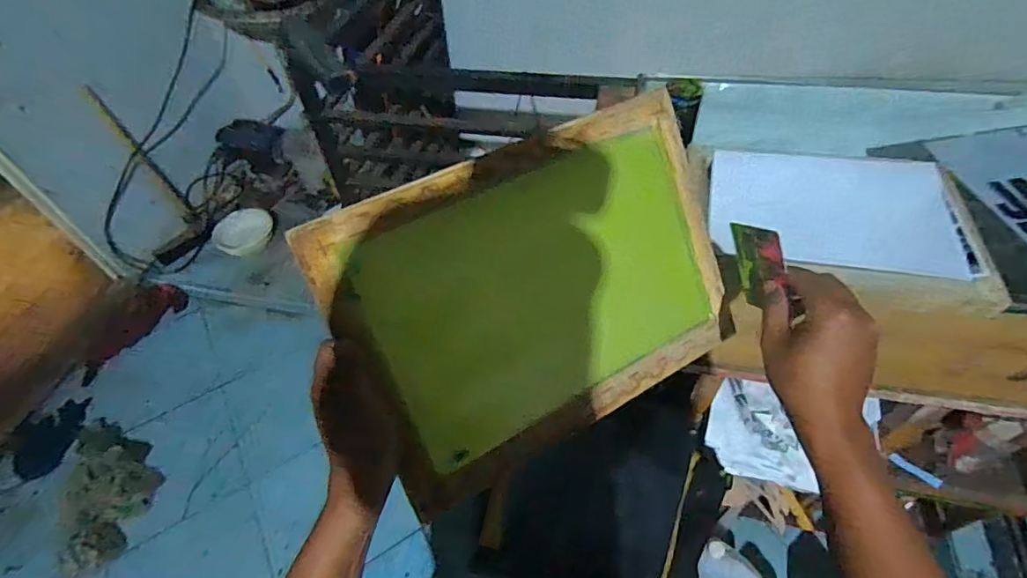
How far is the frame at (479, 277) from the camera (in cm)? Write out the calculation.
Endpoints: (330, 329), (688, 161)
Actual size ≈ 34.6 cm
Size in the image = √((688 - 330)² + (329 - 161)²) = 395 px
Focal length ≈ 500 px
Depth = focal length · actual size / size in the image = 500 · 34.6 / 395 = 43.8 cm
